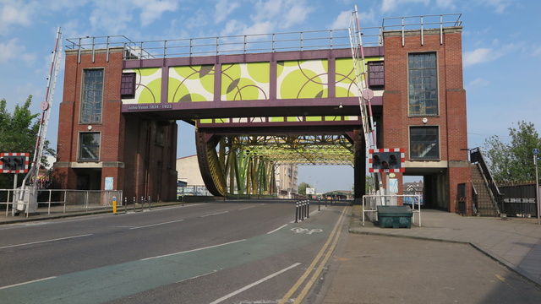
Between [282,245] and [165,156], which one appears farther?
[165,156]

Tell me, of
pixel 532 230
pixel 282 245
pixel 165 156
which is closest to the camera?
pixel 282 245

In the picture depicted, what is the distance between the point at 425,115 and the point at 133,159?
848 inches

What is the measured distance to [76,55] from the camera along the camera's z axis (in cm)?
3123

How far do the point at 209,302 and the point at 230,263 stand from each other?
3.07 m

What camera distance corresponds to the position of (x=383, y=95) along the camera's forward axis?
26812 millimetres

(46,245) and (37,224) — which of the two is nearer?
(46,245)

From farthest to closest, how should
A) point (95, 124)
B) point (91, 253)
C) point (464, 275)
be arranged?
point (95, 124) → point (91, 253) → point (464, 275)

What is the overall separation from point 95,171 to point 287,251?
27.3m

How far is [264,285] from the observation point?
23.4ft

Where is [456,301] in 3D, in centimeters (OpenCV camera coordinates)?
(280, 225, 623)

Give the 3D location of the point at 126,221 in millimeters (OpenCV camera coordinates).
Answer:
(-6407, 3100, 18438)

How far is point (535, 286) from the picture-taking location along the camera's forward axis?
7176mm

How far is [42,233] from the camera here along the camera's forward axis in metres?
13.8

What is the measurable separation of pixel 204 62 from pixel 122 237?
19.2m

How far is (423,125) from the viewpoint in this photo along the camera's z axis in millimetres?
26438

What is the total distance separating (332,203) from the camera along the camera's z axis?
43062mm

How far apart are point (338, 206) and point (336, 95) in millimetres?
12279

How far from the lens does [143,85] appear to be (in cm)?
3030

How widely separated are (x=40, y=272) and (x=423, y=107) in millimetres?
24160

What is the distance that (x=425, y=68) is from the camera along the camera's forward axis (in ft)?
88.5

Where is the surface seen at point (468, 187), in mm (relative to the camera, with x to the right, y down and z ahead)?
(11628, 2107, 24328)

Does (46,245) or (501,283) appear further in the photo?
(46,245)
